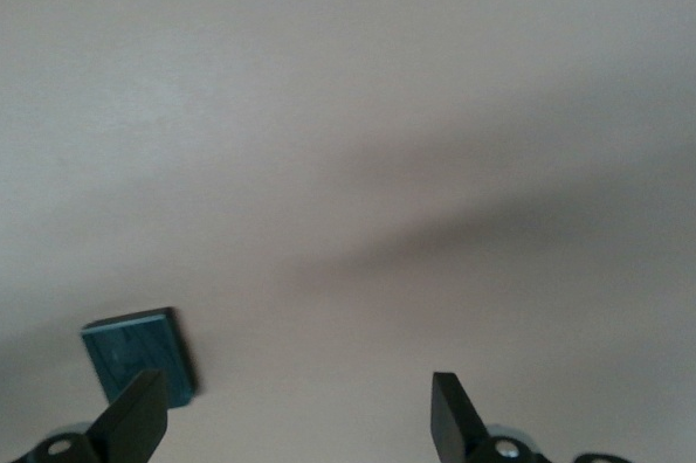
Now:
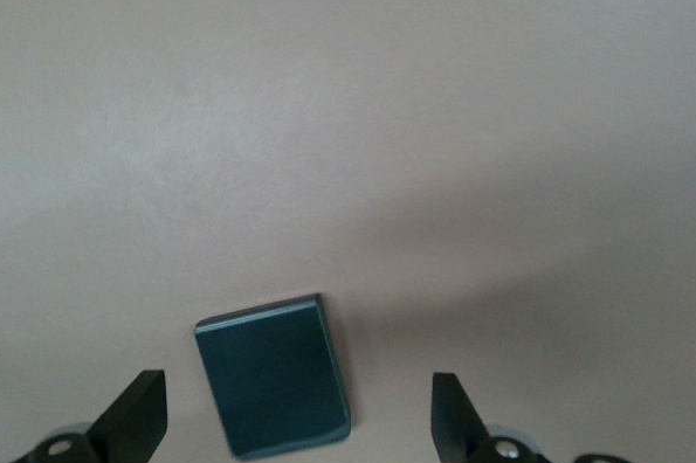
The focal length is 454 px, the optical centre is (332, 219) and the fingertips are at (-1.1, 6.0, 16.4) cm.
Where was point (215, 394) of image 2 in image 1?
[106, 393]
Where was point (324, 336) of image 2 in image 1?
[173, 339]
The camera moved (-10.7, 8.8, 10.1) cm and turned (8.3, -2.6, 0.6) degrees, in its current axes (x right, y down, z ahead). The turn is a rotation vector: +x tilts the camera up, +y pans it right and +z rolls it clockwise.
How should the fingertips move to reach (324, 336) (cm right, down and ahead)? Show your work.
Same point in image 1: (173, 339)
Lens distortion: small
Without the rotation = (173, 339) rotated by (-8.3, 2.6, -0.6) degrees = (190, 412)
Shift in x = 190 - 324 = -134 px
Pixels from centre = 190 - 332 = -142 px
Depth = (focal length × move right - pixels from centre × move ahead) / shift = (454 × (-10.7) - (-142) × 10.1) / (-134) = (-4857.8 - (-1434.2)) / (-134) = -3423.6 / (-134) = 25.5 cm
Right of the camera = (x - centre x) × depth / focal length = (324 - 332) × 25.5 / 454 = -0.4 cm
Down from the camera = (y - centre y) × depth / focal length = (336 - 219) × 25.5 / 454 = 6.6 cm
From the fingertips = (right, down, depth) - fingertips = (-0.4, 6.6, 25.5) - (-1.1, 6.0, 16.4) = (0.7, 0.6, 9.1) cm
Between the fingers? no
